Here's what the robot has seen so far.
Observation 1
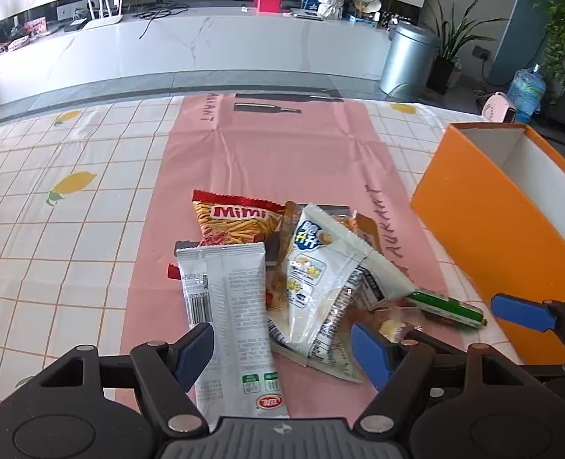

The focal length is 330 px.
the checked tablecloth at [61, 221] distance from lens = 283 mm
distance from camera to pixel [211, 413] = 186 mm
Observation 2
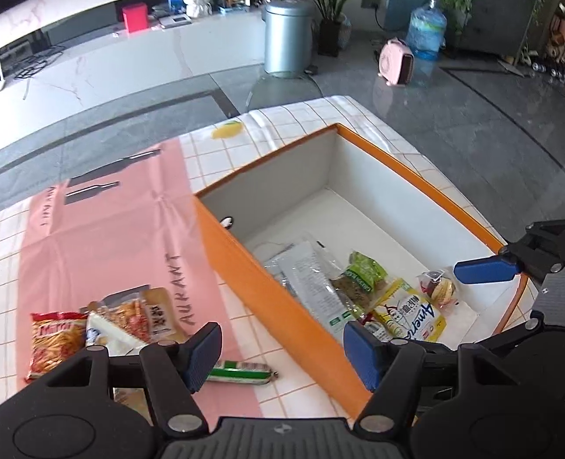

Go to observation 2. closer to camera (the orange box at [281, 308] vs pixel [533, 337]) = Pixel [533, 337]
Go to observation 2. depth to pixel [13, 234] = 392 mm
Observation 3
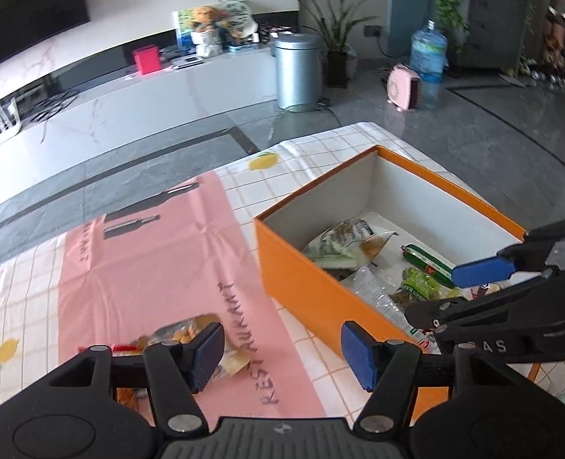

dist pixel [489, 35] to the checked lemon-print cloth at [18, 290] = 3208 mm
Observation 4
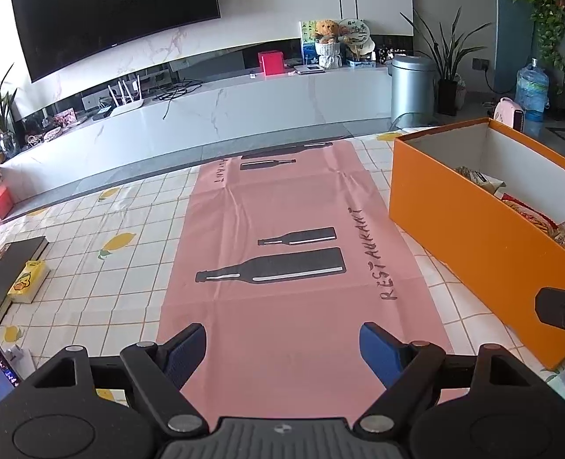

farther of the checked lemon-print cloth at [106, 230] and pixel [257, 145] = Pixel [257, 145]
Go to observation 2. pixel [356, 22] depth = 1922 mm
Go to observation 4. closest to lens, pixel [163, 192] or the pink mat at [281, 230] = The pink mat at [281, 230]
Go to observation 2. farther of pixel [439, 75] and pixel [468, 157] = Pixel [439, 75]
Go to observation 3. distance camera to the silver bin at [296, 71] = 1482 mm
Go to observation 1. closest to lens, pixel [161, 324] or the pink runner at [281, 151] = Pixel [161, 324]
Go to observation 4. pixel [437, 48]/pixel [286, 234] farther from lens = Pixel [437, 48]
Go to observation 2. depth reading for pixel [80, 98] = 1287 mm
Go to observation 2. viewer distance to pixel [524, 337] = 110 mm
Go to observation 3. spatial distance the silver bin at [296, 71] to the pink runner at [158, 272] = 1388 mm
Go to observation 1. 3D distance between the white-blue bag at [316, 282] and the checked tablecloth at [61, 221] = 265 mm
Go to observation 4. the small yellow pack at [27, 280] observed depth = 372 mm
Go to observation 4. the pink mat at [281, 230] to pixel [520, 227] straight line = 283 mm
